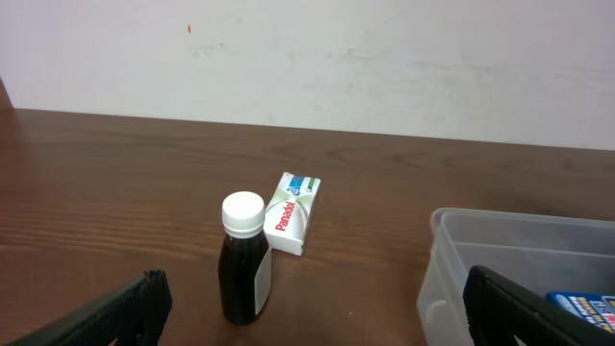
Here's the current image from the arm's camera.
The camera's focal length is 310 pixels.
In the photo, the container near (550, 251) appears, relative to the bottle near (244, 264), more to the right.
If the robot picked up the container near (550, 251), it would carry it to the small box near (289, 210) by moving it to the left in the frame.
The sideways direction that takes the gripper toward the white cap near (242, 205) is left.
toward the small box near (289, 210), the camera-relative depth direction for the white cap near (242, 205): farther
